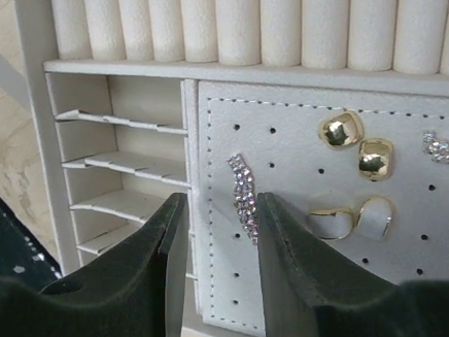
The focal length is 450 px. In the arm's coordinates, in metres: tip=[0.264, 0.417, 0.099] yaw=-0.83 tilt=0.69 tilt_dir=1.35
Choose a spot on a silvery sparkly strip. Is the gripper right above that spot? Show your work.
Silvery sparkly strip: pixel (244, 178)
Going straight down, the gripper lands at: (230, 192)
Error right in the picture ≈ 0.005 m
Error up in the picture ≈ 0.005 m
Picture right, in the arm's axes = (cos(yaw), sin(yaw)) = (cos(-0.83), sin(-0.83)) = (0.675, -0.738)
Picture up, in the arm's axes = (-sin(yaw), cos(yaw)) = (0.738, 0.675)
Move = error right × picture right + error up × picture up = 0.005 × (0.675, -0.738) + 0.005 × (0.738, 0.675) = (0.007, 0.000) m
New position = tip + move = (0.264, 0.417) + (0.007, 0.000) = (0.271, 0.417) m
Length of the move = √(0.007² + 0.000²) = 0.007 m
Lined up (within 0.02 m)? 0.007 < 0.02, so yes
